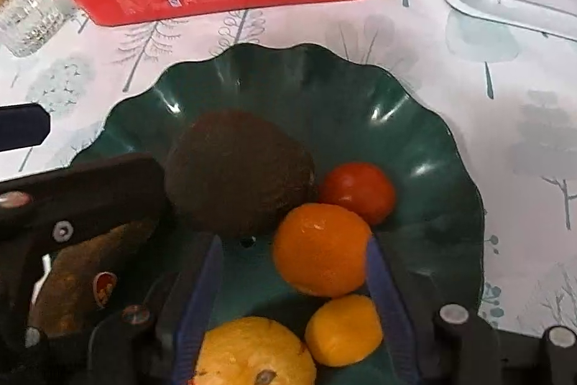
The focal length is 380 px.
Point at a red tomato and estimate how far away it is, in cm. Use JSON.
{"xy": [357, 190], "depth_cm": 17.8}
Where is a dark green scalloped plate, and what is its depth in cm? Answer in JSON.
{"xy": [416, 112], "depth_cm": 20.2}
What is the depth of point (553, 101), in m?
0.218
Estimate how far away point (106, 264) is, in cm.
17.1
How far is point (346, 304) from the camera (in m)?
0.153
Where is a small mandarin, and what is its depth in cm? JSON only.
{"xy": [345, 330], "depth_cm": 14.5}
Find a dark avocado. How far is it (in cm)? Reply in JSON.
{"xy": [239, 171], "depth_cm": 16.9}
